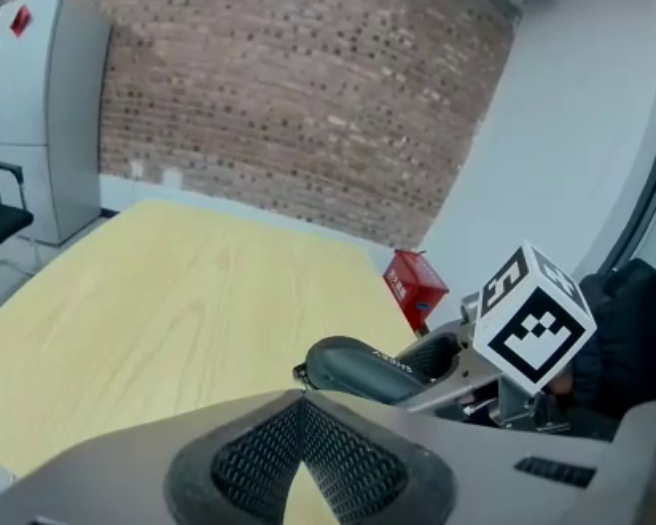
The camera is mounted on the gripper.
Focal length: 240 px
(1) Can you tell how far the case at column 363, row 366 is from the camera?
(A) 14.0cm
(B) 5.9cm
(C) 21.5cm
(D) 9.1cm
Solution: C
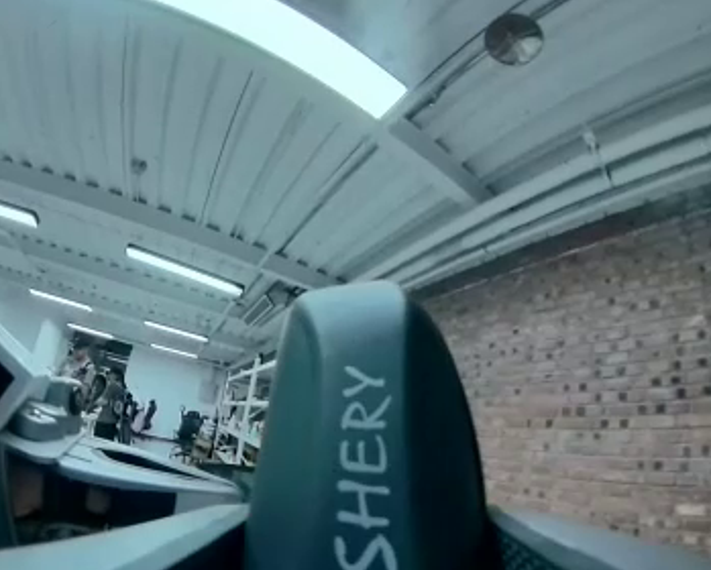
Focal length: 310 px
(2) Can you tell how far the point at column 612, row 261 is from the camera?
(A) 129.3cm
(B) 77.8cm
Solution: A
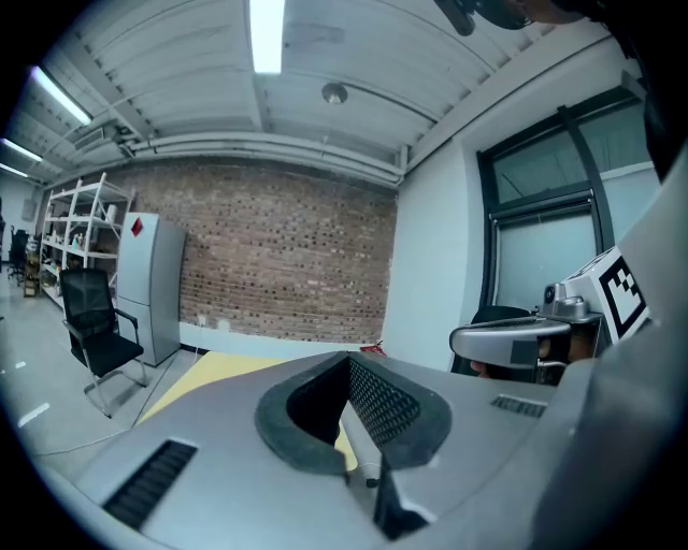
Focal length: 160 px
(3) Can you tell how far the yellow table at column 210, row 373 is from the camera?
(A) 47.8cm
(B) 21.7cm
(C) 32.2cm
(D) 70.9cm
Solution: A
